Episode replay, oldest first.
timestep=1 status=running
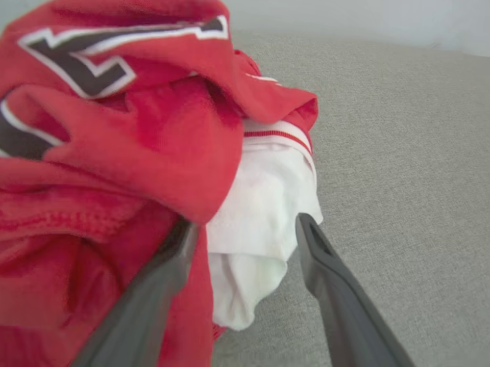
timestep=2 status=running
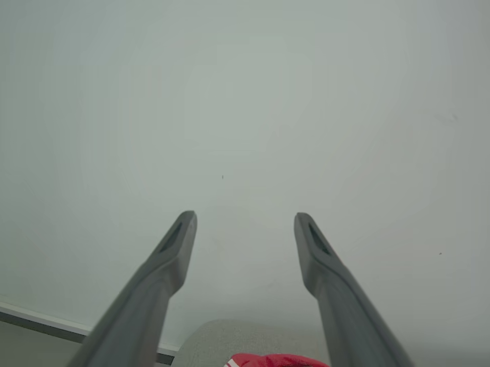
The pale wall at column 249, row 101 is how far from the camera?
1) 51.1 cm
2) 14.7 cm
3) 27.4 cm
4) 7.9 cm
1)
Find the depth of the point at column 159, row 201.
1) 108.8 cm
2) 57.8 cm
2)
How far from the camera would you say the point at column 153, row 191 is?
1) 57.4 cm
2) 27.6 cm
1)
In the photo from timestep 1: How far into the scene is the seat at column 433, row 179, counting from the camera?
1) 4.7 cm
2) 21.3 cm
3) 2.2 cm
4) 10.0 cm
2)
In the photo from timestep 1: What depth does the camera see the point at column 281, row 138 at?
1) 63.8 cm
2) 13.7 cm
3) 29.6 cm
2)
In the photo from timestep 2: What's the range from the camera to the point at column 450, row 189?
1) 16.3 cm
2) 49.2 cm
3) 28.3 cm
2)
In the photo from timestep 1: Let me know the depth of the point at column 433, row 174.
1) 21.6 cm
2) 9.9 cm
1)
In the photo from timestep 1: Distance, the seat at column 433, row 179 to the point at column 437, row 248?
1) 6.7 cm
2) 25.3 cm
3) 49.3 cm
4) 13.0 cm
1)
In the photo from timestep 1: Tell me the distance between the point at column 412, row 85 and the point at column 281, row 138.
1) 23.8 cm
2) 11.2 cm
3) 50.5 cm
1)
